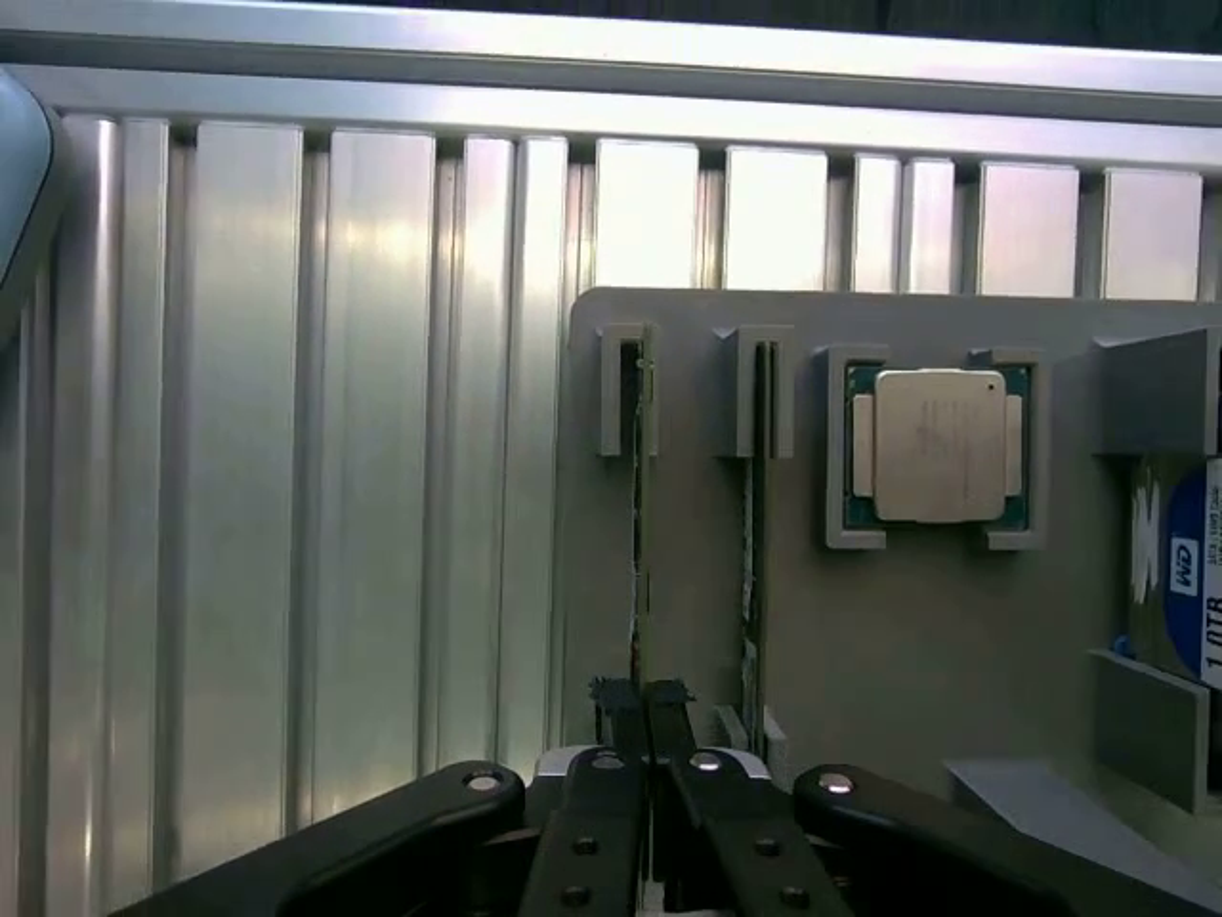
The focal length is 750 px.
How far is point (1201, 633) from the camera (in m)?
0.195
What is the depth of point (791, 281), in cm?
22.9
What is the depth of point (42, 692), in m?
0.226
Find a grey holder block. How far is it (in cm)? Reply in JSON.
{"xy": [1159, 381], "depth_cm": 20.3}
